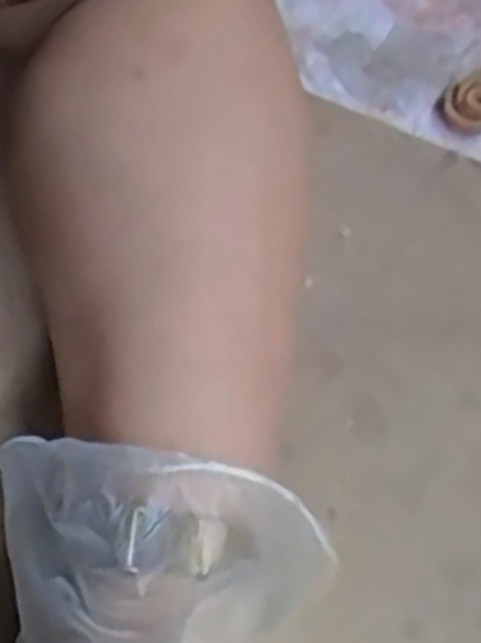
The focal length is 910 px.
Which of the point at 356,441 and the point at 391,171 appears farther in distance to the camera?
the point at 391,171

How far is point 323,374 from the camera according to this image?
27.3cm

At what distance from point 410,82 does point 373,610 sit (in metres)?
0.180

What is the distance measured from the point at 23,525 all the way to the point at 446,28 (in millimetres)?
230

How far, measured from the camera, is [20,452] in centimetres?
21.9

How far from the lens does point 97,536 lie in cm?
19.6

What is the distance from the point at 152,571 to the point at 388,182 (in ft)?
0.533

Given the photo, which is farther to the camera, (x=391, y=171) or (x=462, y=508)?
(x=391, y=171)

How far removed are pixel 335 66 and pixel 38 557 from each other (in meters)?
0.202

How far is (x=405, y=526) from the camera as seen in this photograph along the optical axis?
0.261 meters

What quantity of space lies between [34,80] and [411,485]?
15.7 centimetres

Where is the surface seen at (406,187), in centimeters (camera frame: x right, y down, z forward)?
(5.5, -4.4, 30.3)

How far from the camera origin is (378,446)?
0.875ft

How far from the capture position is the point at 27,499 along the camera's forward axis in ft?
0.712

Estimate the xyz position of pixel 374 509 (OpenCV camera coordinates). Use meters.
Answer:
(0.038, 0.054, 0.261)

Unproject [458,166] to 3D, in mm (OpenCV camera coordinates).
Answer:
(73, -52, 307)

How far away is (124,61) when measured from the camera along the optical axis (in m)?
0.229

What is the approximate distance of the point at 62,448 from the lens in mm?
210

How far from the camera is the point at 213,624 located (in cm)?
18.6

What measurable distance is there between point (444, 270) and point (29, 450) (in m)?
0.144
